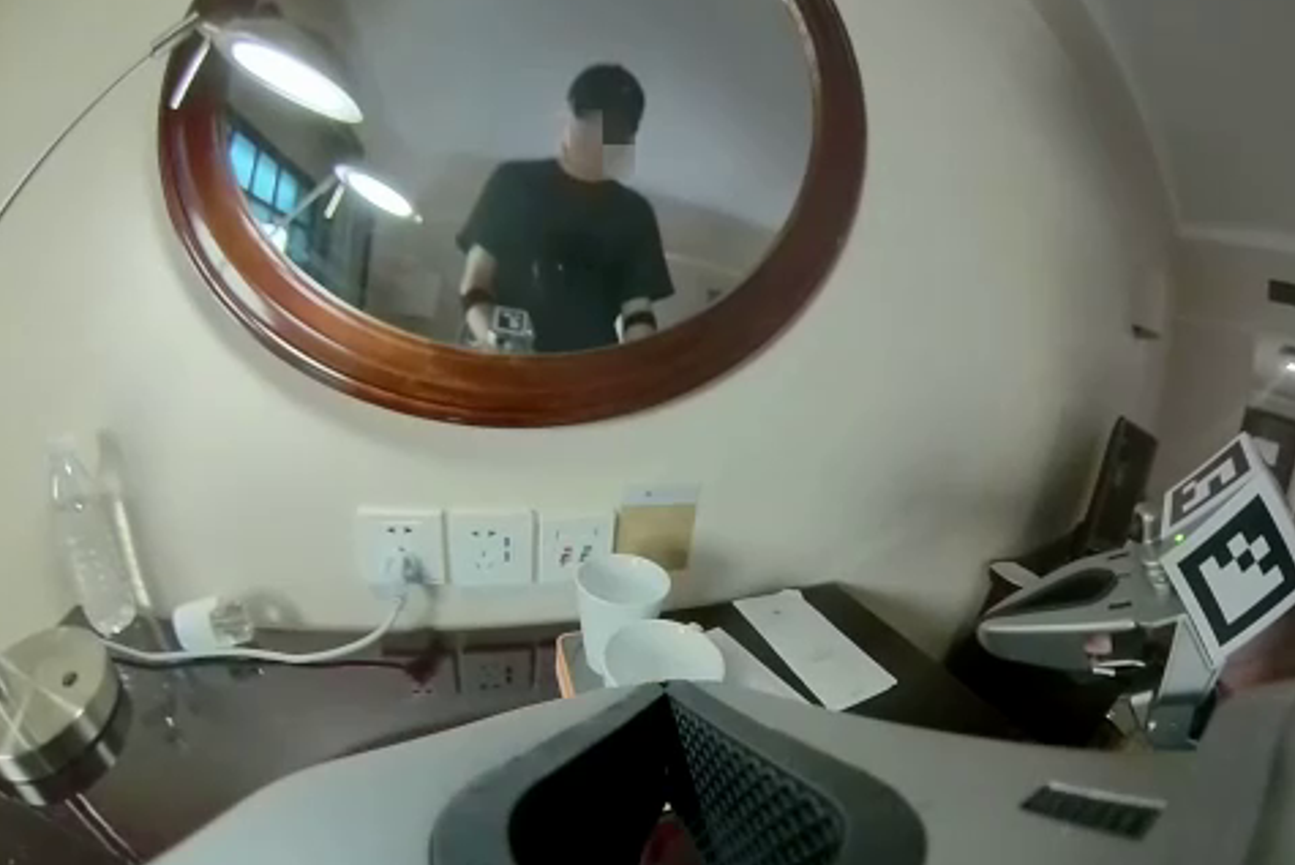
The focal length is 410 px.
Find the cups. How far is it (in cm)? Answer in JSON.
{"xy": [666, 653], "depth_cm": 29.7}
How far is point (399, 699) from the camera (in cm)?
32.0
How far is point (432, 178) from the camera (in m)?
0.298
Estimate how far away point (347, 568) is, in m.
0.373
